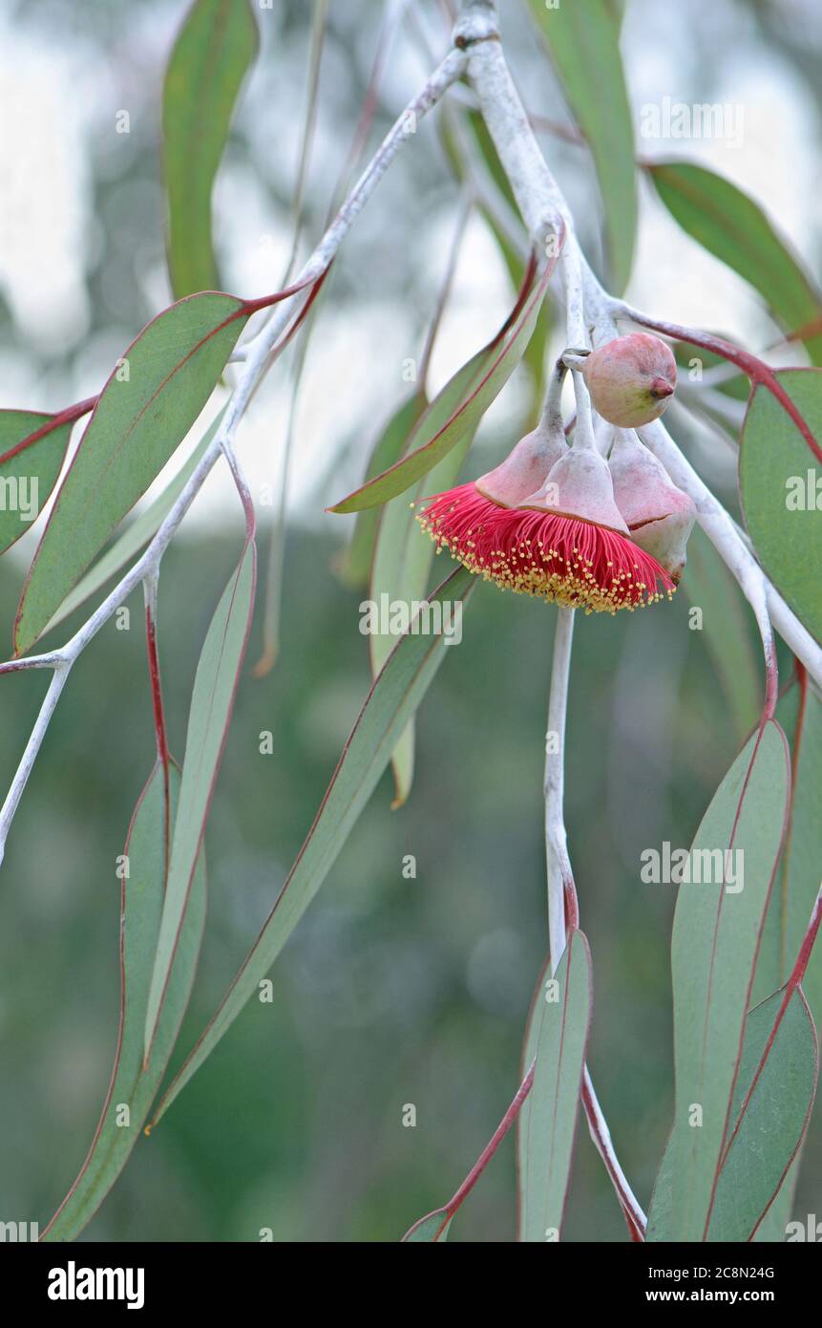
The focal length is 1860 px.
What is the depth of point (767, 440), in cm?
30.9
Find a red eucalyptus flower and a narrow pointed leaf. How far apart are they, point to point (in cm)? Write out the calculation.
Red eucalyptus flower: at (547, 530), depth ≈ 30.9 cm
Narrow pointed leaf: at (336, 811), depth ≈ 30.8 cm
Gap in the image plane ≈ 5.8 cm
Depth gap = 30.9 - 30.8 = 0.1 cm
Distance = √(gap in the image plane² + depth gap²) = √(5.8² + 0.1²) = 5.8 cm
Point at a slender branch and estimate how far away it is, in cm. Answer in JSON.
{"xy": [566, 895], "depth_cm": 31.1}
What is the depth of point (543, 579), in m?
0.313
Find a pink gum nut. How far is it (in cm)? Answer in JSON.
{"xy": [651, 503], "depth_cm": 29.2}
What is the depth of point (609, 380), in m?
0.278
